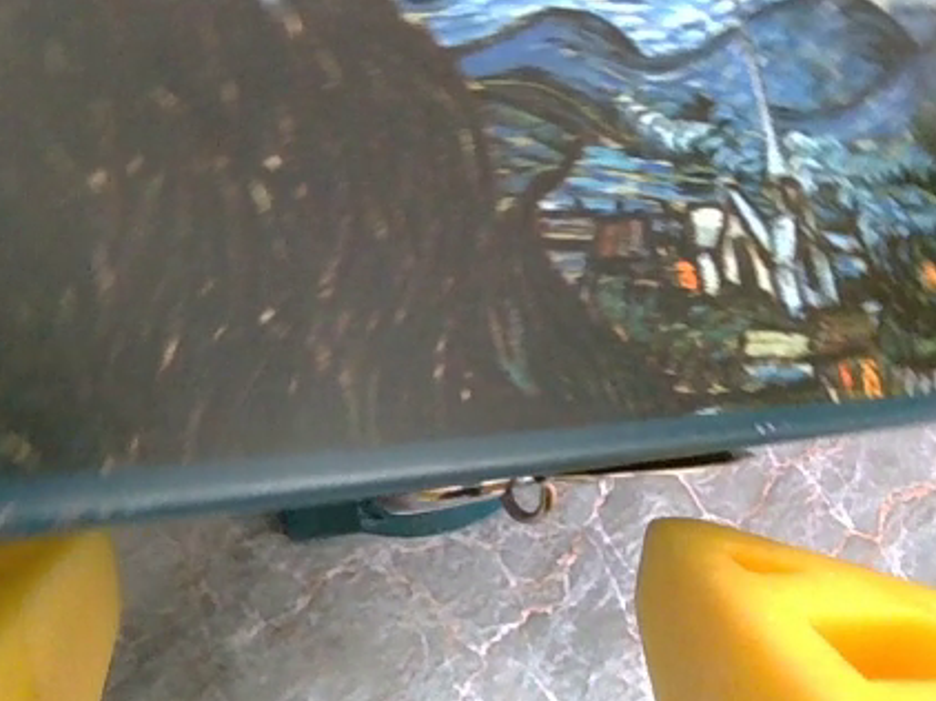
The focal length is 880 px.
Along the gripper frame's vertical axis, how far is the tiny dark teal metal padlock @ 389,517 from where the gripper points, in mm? 26 down
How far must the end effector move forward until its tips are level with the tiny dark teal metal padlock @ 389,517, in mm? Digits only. 34
